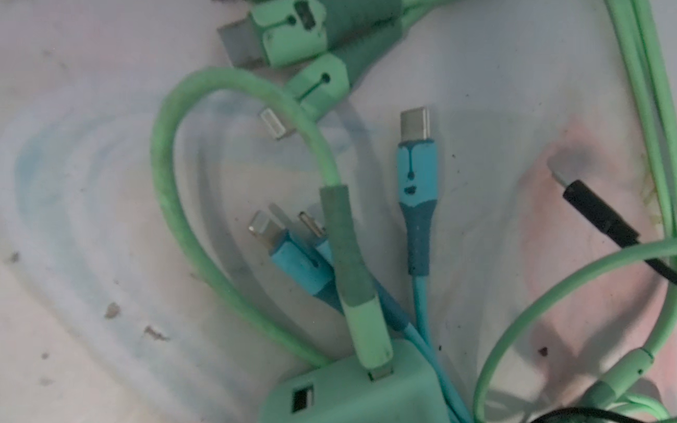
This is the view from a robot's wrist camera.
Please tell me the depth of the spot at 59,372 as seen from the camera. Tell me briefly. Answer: Around 8.0 cm.
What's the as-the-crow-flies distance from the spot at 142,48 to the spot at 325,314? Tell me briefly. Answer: ~6.7 cm
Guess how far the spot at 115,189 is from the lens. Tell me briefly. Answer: Its depth is about 8.3 cm.
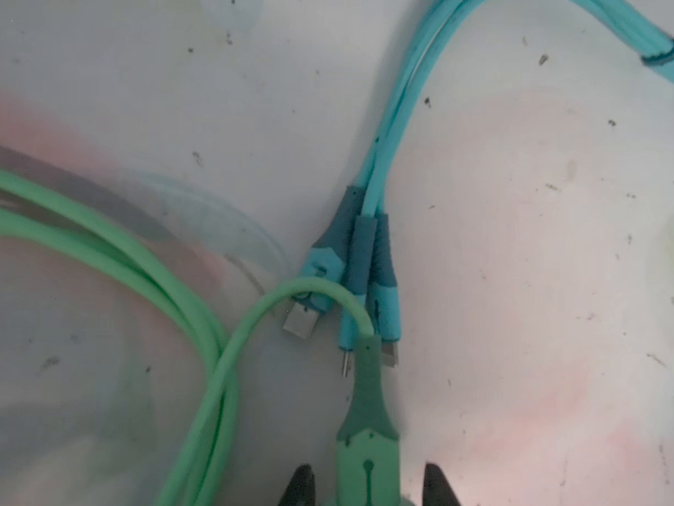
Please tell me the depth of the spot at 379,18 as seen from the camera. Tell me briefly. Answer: Around 10.8 cm.
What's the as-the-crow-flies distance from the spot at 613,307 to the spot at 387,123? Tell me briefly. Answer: ~10.2 cm
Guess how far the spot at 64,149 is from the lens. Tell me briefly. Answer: Its depth is about 9.0 cm.
